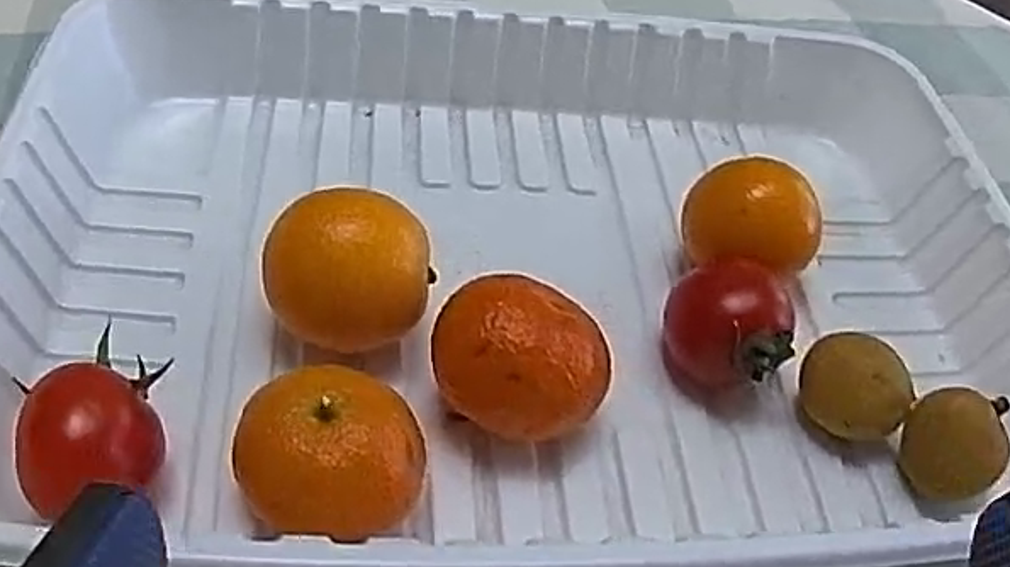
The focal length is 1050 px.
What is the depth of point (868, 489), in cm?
24.9
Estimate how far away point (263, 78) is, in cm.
33.0
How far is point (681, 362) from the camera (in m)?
0.26
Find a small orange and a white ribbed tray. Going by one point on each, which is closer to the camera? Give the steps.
Small orange: pixel (516, 355), depth: about 22.4 cm
White ribbed tray: pixel (545, 150), depth: about 33.4 cm
Comparison: 22.4 < 33.4
Answer: small orange
